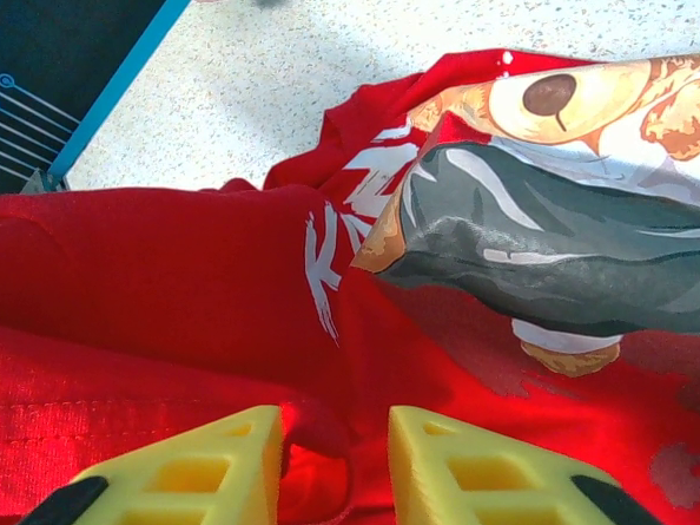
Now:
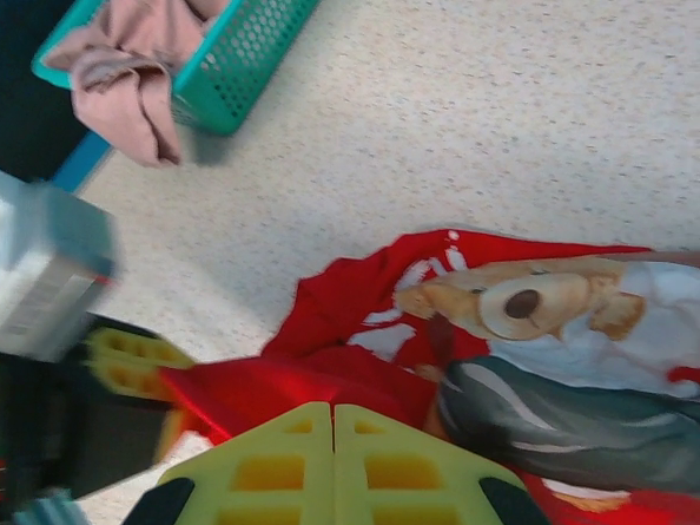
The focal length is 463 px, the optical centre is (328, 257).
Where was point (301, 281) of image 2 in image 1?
[327, 111]
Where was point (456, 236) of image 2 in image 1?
[510, 59]
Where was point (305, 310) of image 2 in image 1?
[326, 144]
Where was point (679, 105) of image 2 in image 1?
out of view
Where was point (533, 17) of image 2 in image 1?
out of view
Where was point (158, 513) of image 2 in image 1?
on the gripper
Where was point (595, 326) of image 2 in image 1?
[651, 133]
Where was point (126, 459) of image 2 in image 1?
moved
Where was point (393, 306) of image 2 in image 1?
[405, 122]
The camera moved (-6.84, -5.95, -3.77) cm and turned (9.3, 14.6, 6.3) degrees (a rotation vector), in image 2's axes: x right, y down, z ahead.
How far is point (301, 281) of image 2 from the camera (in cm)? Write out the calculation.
In image 1: (327, 111)
Lens distortion: small
Without the rotation = (327, 111) rotated by (-9.3, -14.6, -6.3) degrees = (196, 194)
Shift in x = 196 − 301 = -105 px
Pixels from centre = 196 − 328 = -132 px
Depth = (focal length × move right − pixels from centre × move ahead) ÷ shift = (463 × (-6.84) − (-132) × (-3.77)) ÷ (-105) = (-3166.92 − 497.64) ÷ (-105) = -3664.56 ÷ (-105) = 34.9 cm
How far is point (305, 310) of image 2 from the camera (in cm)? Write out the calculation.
In image 1: (326, 144)
Lens distortion: small
Without the rotation = (326, 144) rotated by (-9.3, -14.6, -6.3) degrees = (198, 226)
Shift in x = 198 − 305 = -107 px
Pixels from centre = 198 − 328 = -130 px
Depth = (focal length × move right − pixels from centre × move ahead) ÷ shift = (463 × (-6.84) − (-130) × (-3.77)) ÷ (-107) = (-3166.92 − 490.1) ÷ (-107) = -3657.02 ÷ (-107) = 34.2 cm
